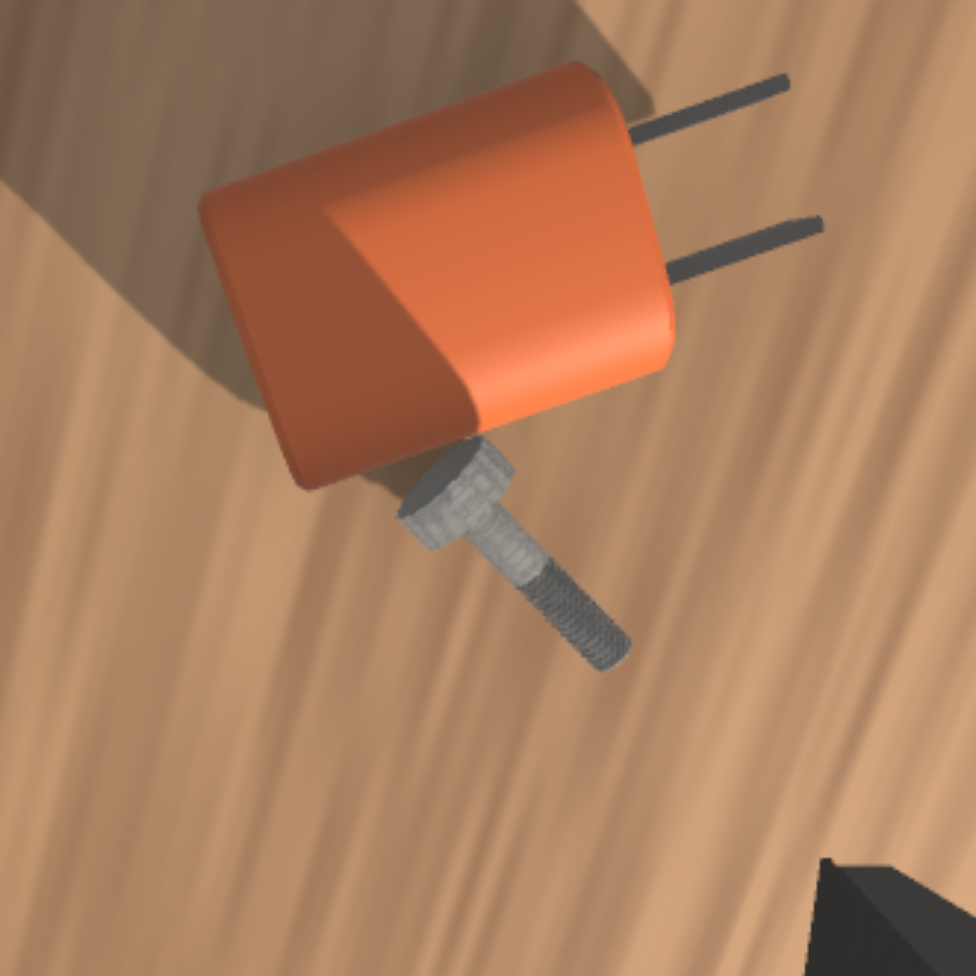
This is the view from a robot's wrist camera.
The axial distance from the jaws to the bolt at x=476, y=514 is 2.3 cm.
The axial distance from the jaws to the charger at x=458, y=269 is 1.3 cm.
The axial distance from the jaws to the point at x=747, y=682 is 3.4 cm.
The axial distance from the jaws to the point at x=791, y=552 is 3.4 cm.
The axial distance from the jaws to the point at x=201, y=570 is 3.4 cm.
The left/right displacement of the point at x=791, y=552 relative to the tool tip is 6.6 cm to the right.
